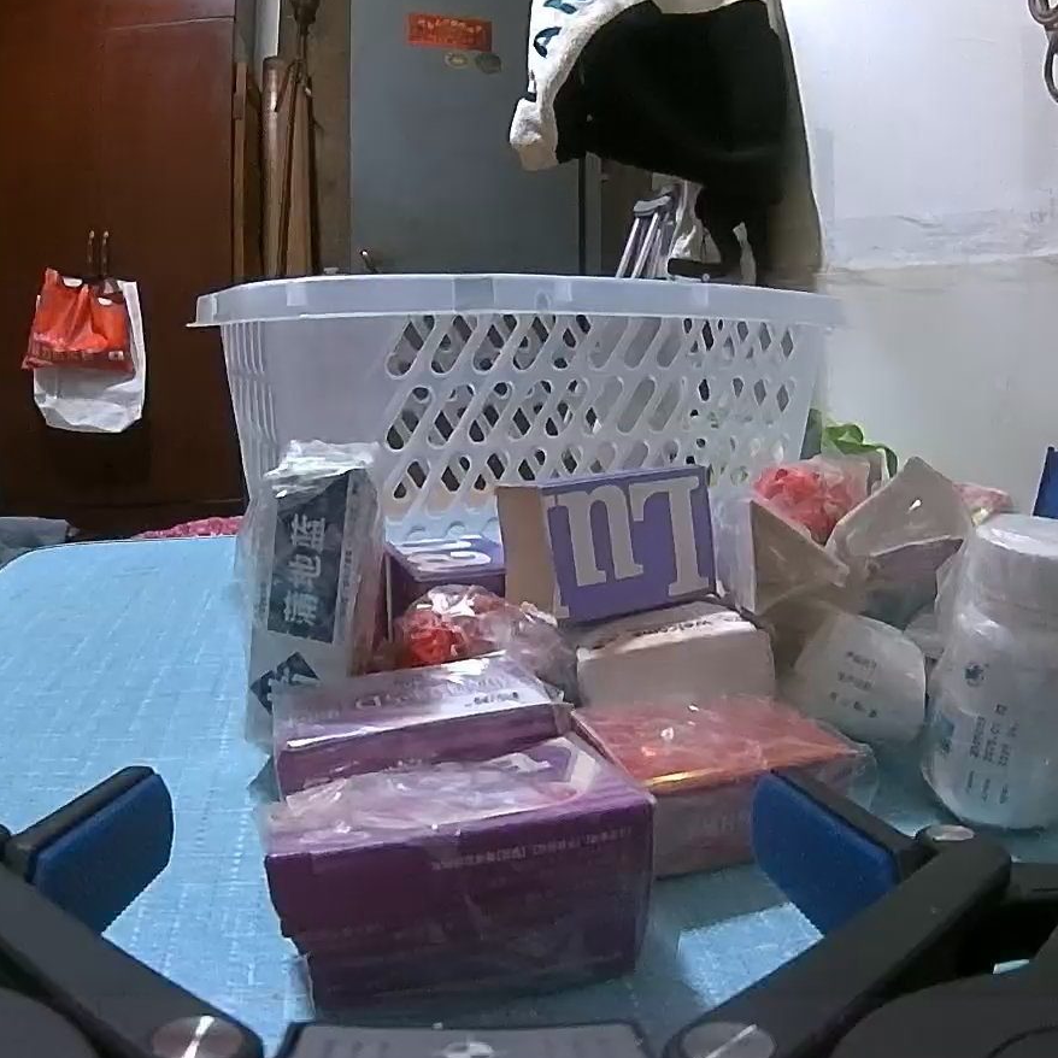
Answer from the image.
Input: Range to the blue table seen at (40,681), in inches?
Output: 11.6
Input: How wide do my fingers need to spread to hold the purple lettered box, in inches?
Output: 1.5
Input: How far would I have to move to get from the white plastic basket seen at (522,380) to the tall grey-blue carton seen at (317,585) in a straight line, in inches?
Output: 6.0
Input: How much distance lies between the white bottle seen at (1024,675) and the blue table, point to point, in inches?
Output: 12.0
